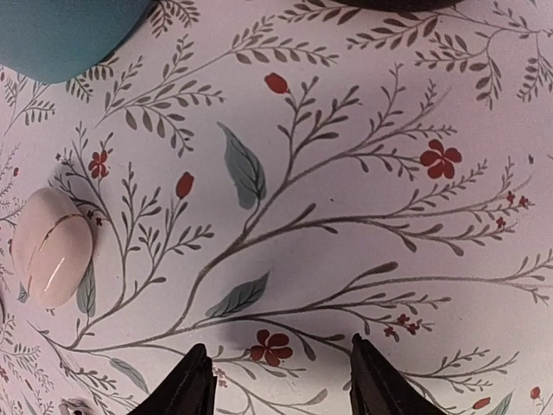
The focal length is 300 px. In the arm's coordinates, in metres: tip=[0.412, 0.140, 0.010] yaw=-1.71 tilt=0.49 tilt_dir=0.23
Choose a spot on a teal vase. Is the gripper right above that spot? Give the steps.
Teal vase: at (53, 39)
Spot straight below the gripper: (284, 349)
Offset right in the picture ≈ -0.084 m
Offset up in the picture ≈ 0.122 m
Picture right, in the arm's axes = (cos(yaw), sin(yaw)) = (cos(-1.71), sin(-1.71)) = (-0.139, -0.990)
Picture up, in the arm's axes = (-sin(yaw), cos(yaw)) = (0.990, -0.139)
Move = offset right × picture right + offset up × picture up = -0.084 × (-0.139, -0.990) + 0.122 × (0.990, -0.139) = (0.132, 0.066) m
Goal = tip + move = (0.412, 0.140) + (0.132, 0.066) = (0.544, 0.206) m
Length of the move = √(0.132² + 0.066²) = 0.148 m
Lined up (within 0.02 m)? 0.148 ≥ 0.02, so no
